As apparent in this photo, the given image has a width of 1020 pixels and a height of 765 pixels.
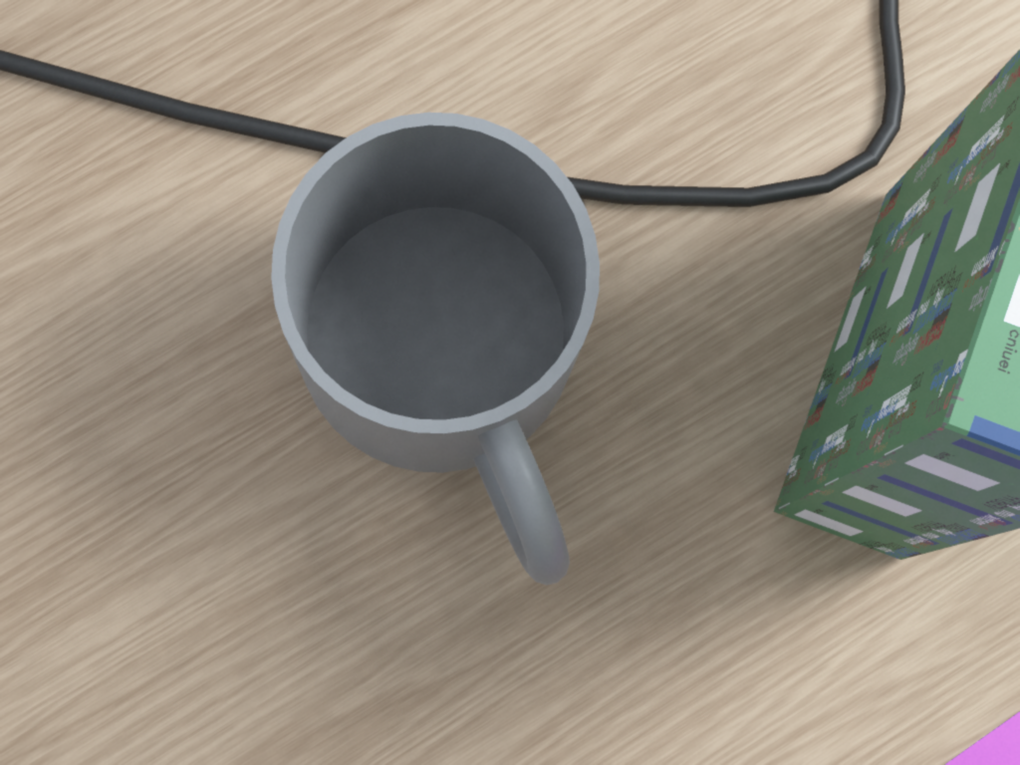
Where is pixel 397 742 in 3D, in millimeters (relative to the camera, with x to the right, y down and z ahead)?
(-29, 92, 491)

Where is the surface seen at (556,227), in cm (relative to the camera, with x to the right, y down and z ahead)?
(1.1, -3.7, 46.2)

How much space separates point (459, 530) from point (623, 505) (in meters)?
0.04

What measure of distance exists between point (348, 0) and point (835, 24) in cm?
13.3

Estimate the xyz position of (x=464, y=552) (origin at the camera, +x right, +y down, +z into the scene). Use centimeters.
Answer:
(-1.2, 4.4, 49.9)

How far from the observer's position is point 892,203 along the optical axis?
0.50 metres

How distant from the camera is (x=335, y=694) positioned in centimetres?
49.2

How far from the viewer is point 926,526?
439 mm

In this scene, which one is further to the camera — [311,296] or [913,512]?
[311,296]

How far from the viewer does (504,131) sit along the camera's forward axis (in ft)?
1.43

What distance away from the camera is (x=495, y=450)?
1.422 ft

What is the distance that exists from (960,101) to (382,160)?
169mm

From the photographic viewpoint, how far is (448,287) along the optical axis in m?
0.51

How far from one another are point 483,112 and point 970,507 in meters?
0.19

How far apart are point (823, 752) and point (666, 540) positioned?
6.7 cm

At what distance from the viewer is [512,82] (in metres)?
0.52

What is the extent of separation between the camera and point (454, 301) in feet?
1.66

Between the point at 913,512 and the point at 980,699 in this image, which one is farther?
the point at 980,699

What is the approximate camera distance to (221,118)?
1.670ft

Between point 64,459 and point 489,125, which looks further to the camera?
point 64,459

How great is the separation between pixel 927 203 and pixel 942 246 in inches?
1.67
